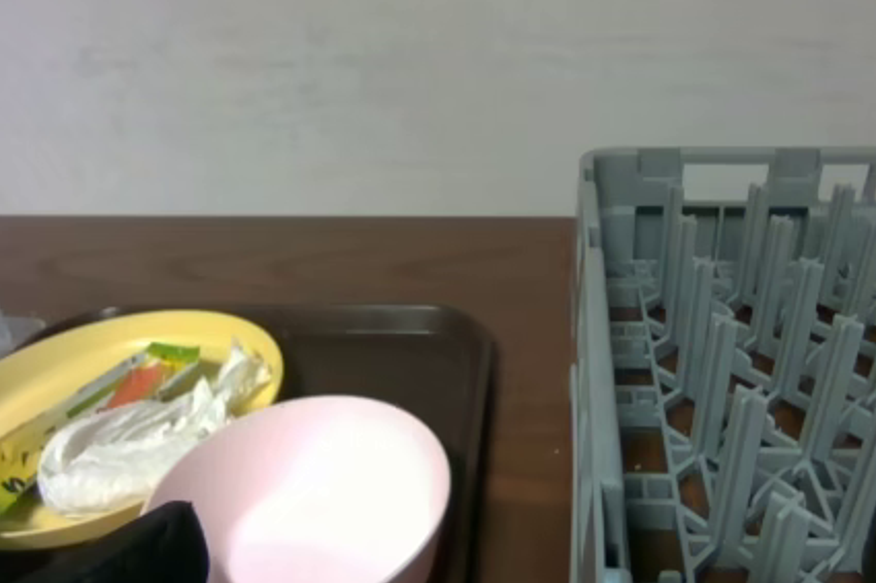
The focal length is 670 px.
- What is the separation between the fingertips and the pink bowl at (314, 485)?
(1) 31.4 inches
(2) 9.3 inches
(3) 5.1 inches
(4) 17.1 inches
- 2
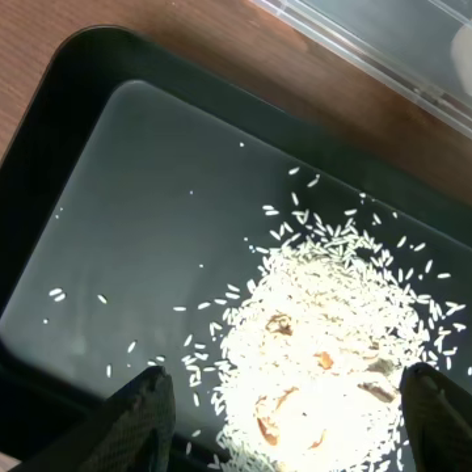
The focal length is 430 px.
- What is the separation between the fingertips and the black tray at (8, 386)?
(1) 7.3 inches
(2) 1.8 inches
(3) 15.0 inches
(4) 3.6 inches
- 1
